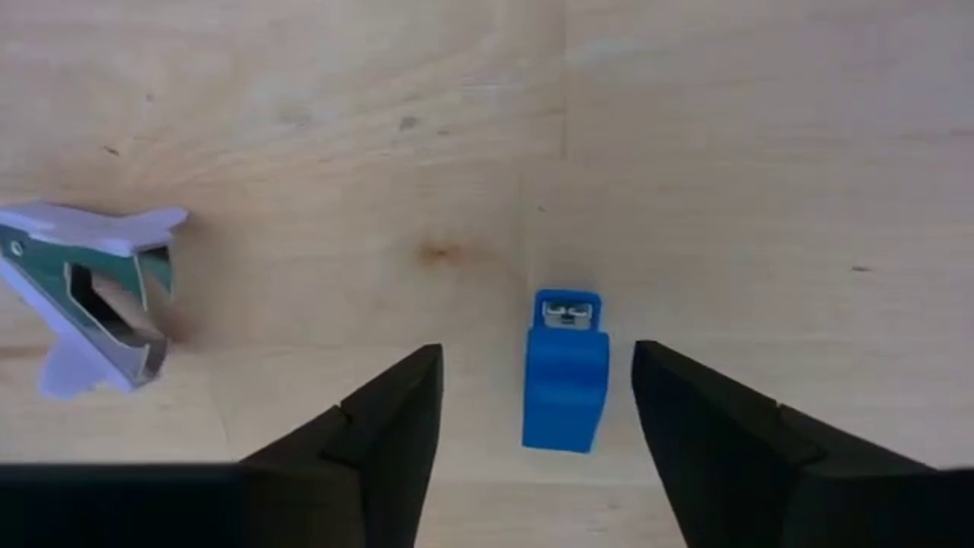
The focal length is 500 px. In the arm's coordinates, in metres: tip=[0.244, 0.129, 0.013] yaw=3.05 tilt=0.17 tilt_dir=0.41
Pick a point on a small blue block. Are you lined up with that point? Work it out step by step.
Small blue block: pixel (566, 391)
Spot straight below the gripper: (537, 362)
Error right in the picture ≈ 0.006 m
Error up in the picture ≈ -0.002 m
Picture right, in the arm's axes = (cos(yaw), sin(yaw)) = (cos(3.05), sin(3.05)) = (-0.996, 0.091)
Picture up, in the arm's axes = (-sin(yaw), cos(yaw)) = (-0.091, -0.996)
Move = error right × picture right + error up × picture up = 0.006 × (-0.996, 0.091) + (-0.002) × (-0.091, -0.996) = (-0.006, 0.003) m
Goal = tip + move = (0.244, 0.129) + (-0.006, 0.003) = (0.238, 0.132) m
Length of the move = √((-0.006)² + 0.003²) = 0.007 m
Lined up (within 0.02 m)? 0.007 < 0.02, so yes
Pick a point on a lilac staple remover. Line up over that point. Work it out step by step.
Lilac staple remover: pixel (92, 293)
Spot straight below the gripper: (537, 362)
Error right in the picture ≈ -0.116 m
Error up in the picture ≈ 0.005 m
Picture right, in the arm's axes = (cos(yaw), sin(yaw)) = (cos(3.05), sin(3.05)) = (-0.996, 0.091)
Picture up, in the arm's axes = (-sin(yaw), cos(yaw)) = (-0.091, -0.996)
Move = error right × picture right + error up × picture up = -0.116 × (-0.996, 0.091) + 0.005 × (-0.091, -0.996) = (0.115, -0.016) m
Goal = tip + move = (0.244, 0.129) + (0.115, -0.016) = (0.359, 0.113) m
Length of the move = √(0.115² + (-0.016)²) = 0.116 m
Lined up before moving (within 0.02 m)? 0.116 ≥ 0.02, so no
